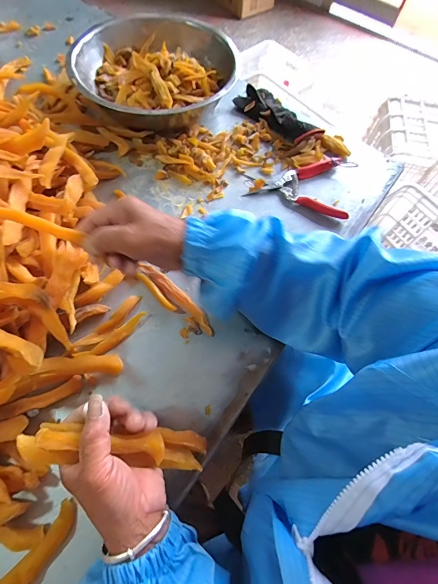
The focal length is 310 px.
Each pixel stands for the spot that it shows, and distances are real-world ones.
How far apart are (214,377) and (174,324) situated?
3.60 inches

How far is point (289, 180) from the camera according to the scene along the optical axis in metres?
0.546

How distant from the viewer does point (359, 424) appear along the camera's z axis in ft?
0.875

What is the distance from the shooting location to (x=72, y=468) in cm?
28.3

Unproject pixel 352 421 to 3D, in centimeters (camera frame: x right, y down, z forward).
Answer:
(11.6, 11.3, 27.2)

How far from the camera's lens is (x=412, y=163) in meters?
1.277

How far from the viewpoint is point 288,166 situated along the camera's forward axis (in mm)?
571

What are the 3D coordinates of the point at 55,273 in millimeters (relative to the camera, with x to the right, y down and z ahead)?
(-196, -22, 376)

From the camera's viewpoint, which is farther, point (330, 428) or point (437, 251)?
point (437, 251)

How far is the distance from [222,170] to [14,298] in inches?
15.37

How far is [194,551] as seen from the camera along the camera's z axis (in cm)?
29.3

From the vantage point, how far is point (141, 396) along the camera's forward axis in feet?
1.297

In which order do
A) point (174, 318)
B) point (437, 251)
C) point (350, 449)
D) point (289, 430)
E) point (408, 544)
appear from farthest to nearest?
point (437, 251)
point (174, 318)
point (289, 430)
point (350, 449)
point (408, 544)

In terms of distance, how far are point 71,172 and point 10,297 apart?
257 millimetres

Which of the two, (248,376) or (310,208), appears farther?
(310,208)

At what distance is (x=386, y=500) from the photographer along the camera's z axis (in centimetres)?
19.4

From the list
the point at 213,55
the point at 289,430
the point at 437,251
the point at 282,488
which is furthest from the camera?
the point at 437,251

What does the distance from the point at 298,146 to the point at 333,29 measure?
2223 mm

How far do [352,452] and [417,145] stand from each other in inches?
39.82

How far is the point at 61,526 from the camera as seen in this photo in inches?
12.92

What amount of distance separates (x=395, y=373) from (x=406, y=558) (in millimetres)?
115

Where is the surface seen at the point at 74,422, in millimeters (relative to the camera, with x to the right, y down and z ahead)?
(-137, 125, 298)

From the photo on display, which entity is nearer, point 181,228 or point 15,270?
point 181,228
